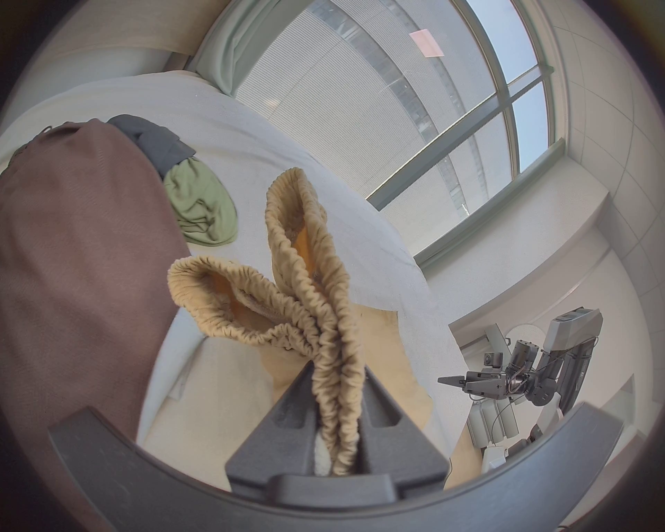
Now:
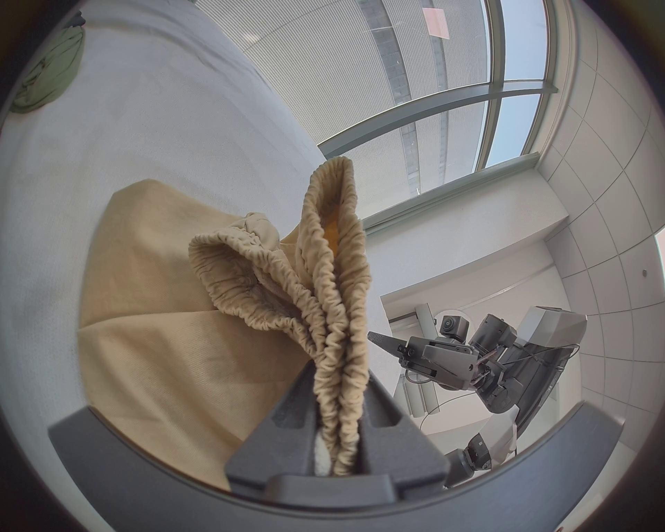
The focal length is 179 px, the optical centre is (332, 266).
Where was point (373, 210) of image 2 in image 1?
[426, 242]
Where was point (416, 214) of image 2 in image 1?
[469, 235]
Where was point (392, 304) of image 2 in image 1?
[461, 330]
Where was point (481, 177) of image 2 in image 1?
[520, 182]
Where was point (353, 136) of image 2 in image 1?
[397, 182]
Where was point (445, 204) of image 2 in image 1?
[494, 219]
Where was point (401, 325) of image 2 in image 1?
[473, 350]
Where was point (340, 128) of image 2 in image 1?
[384, 177]
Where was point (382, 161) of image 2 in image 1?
[427, 196]
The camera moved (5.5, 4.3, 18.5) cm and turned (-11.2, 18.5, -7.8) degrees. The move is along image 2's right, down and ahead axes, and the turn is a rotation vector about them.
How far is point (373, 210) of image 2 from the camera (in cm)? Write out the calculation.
Match in image 1: (426, 242)
Lens distortion: too large to triangulate
Depth by eye ≈ 199.6 cm
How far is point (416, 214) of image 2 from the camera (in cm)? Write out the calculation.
Match in image 1: (469, 235)
Lens distortion: too large to triangulate
Depth by eye ≈ 183.3 cm
